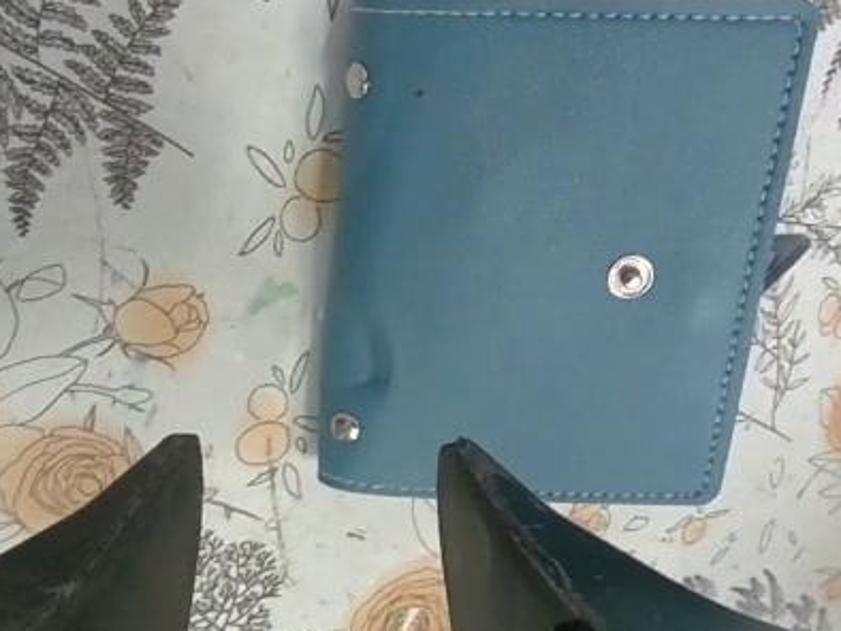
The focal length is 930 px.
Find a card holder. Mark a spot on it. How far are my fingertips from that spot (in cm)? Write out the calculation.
Where the fingertips would meet: at (319, 461), depth: about 14.9 cm
Card holder: at (562, 254), depth: about 18.1 cm
Forward = object depth - fingertip depth = 18.1 - 14.9 = 3.2 cm
Right of the fingertips: about 4.7 cm
Down from the fingertips: about -3.6 cm
Straight-line distance = sqrt(forward^2 + right^2 + down^2) = sqrt(3.2^2 + 4.7^2 + (-3.6)^2) = 6.7 cm
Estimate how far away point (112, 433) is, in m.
0.19
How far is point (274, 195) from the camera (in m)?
0.19
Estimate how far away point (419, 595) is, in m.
0.25
